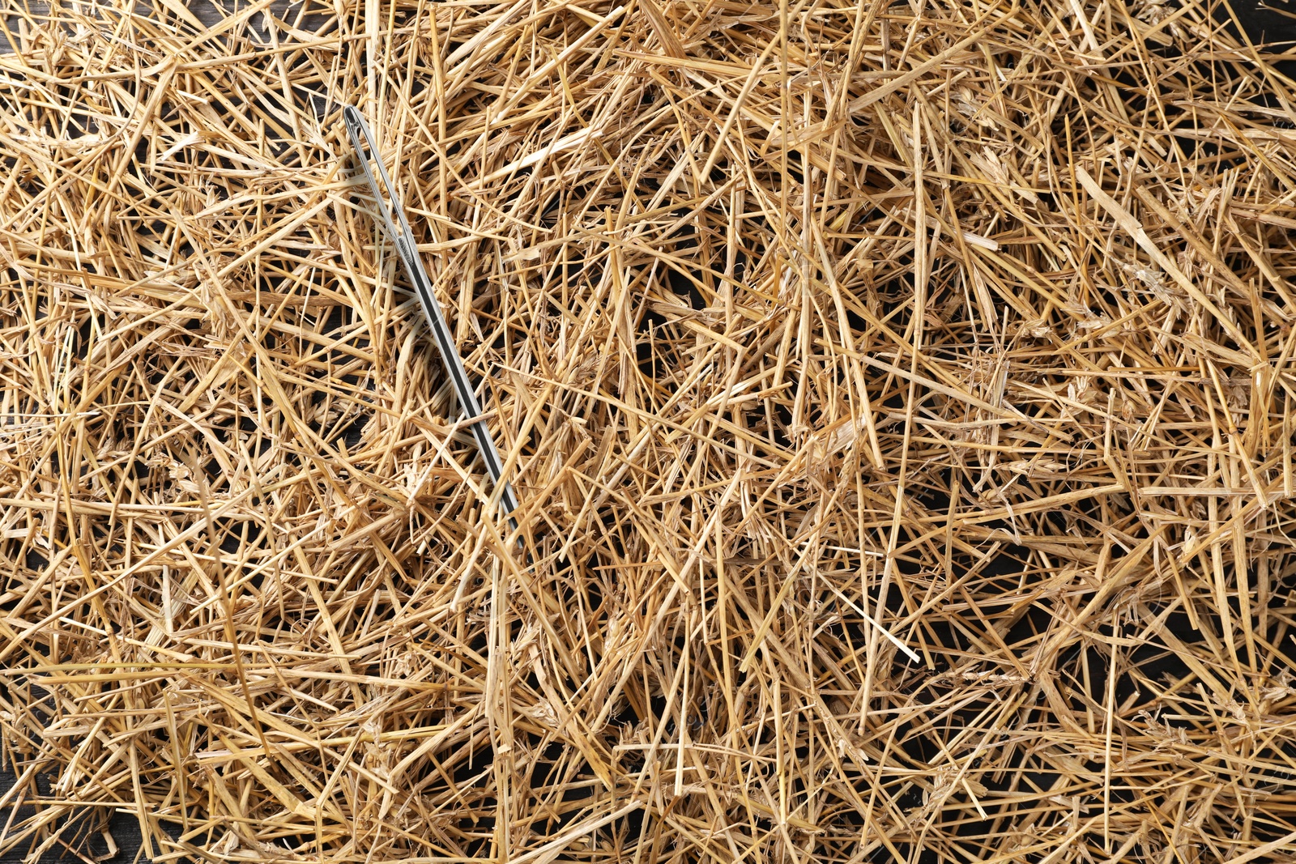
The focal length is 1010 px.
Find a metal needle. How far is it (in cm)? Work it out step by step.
Location: (428, 300)
Edges: (350, 109), (513, 525)
Size in the image = √((513 - 350)² + (525 - 109)²) = 447 px
True size ≈ 12.5 cm
Distance = focal length × true size / size in the image = 1010 × 12.5 / 447 = 28.2 cm
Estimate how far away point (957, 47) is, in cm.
28.1
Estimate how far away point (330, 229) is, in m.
0.30
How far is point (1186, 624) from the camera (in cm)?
28.4
